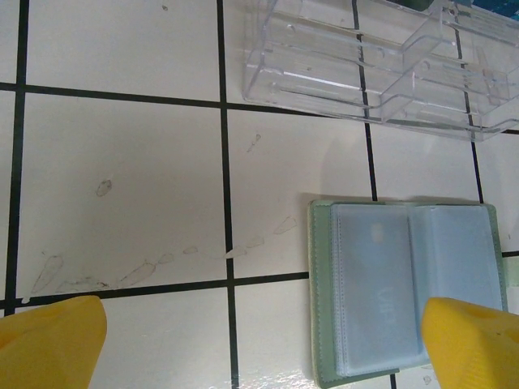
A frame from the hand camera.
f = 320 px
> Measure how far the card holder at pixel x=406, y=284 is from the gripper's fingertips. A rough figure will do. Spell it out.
One hundred forty millimetres.
